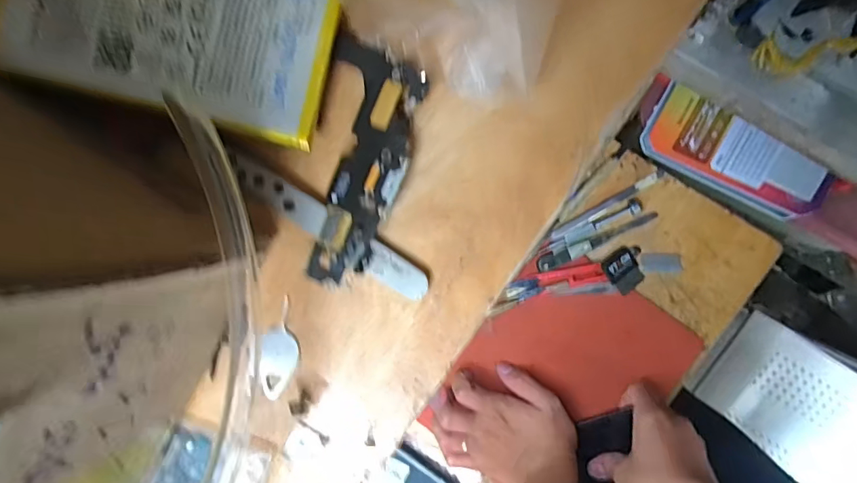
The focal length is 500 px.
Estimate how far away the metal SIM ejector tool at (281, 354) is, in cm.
15.7
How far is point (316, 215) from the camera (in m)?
0.15
